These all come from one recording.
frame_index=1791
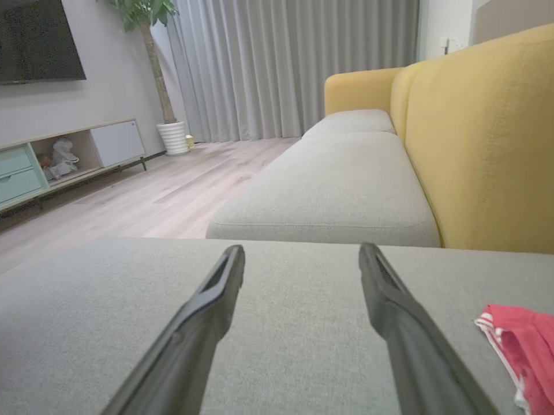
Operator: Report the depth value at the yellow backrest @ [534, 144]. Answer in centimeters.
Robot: 40.3
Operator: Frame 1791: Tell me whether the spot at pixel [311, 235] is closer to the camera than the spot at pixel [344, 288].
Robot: no
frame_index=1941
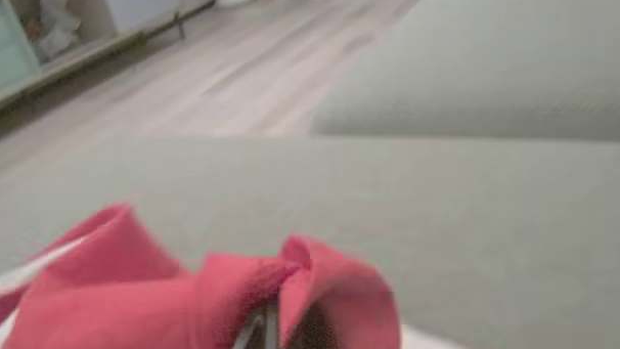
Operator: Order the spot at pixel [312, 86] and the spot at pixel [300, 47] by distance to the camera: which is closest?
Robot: spot at pixel [312, 86]
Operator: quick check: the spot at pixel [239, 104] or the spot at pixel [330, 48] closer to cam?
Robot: spot at pixel [239, 104]
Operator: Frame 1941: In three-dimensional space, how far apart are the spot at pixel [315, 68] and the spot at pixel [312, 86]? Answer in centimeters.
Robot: 19.0
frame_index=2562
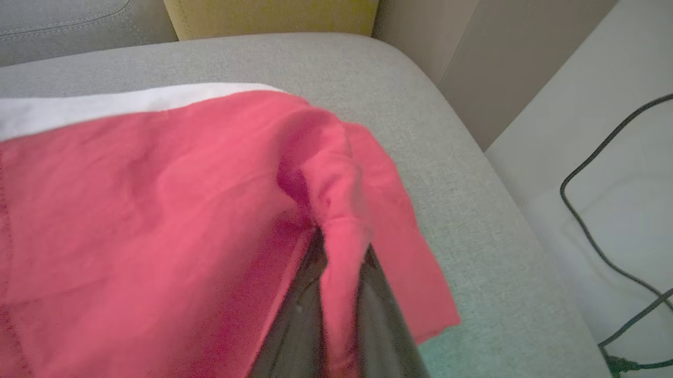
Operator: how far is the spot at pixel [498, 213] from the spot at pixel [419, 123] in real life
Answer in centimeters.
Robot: 10.6
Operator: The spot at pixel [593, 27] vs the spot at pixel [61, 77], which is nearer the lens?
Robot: spot at pixel [61, 77]
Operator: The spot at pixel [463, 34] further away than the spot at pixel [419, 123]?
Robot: yes
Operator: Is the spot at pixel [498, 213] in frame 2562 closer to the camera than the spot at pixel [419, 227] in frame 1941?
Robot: yes
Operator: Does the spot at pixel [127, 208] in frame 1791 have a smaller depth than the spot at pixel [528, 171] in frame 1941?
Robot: no
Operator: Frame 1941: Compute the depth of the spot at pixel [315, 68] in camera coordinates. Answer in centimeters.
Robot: 199.7
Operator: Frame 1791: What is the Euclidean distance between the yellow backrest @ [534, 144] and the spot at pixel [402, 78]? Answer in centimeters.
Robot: 156.6
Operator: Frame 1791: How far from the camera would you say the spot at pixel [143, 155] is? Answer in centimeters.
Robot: 294.5
